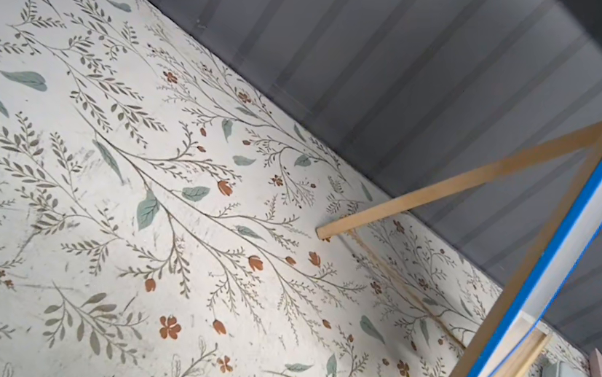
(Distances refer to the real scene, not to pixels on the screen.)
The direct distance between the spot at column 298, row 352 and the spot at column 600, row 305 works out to 574 mm.
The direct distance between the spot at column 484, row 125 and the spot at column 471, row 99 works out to 38 mm.
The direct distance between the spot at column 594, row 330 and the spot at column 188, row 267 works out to 690 mm.
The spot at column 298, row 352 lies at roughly 383 mm from the camera.
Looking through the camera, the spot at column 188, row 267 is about 364 mm away.
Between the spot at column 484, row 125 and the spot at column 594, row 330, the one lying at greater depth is the spot at column 594, row 330.
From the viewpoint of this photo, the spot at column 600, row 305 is 736 mm away.
